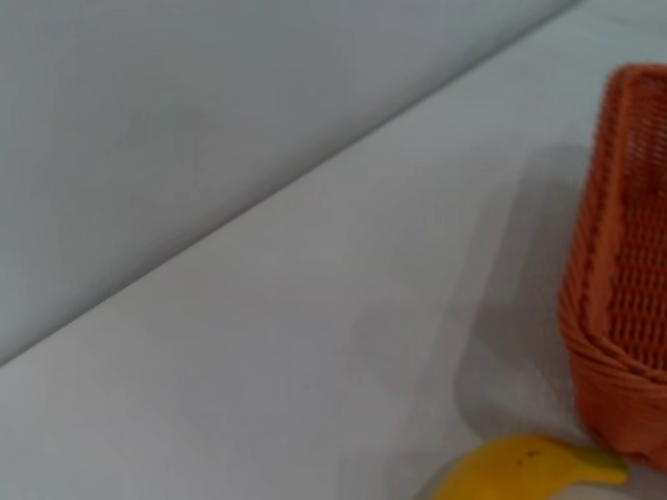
1. 22 cm: is pixel (x=363, y=156) farther than that from the camera? Answer yes or no.
yes
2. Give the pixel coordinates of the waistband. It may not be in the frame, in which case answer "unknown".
unknown
3. Estimate depth: pixel (x=69, y=52). [cm]
Maybe 32.3 cm.
4. I want to know how far the basket is from the camera. [cm]
It may not be in the frame, in which case answer "unknown".
Around 40.7 cm.
